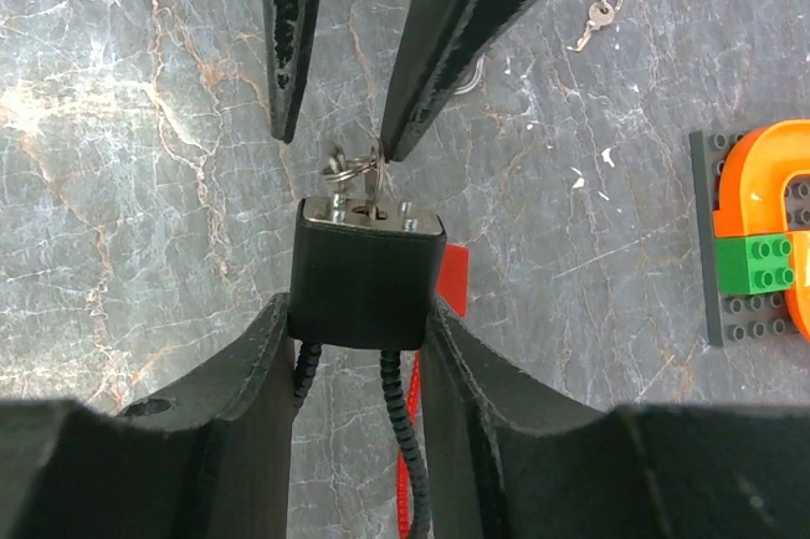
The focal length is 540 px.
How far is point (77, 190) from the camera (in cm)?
22.3
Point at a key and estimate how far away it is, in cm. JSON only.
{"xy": [600, 11], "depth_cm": 30.4}
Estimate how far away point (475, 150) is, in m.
0.277
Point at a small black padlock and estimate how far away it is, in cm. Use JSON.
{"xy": [367, 256], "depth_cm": 11.7}
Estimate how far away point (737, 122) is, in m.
0.330
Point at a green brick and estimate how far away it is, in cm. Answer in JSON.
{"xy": [754, 271], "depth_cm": 29.1}
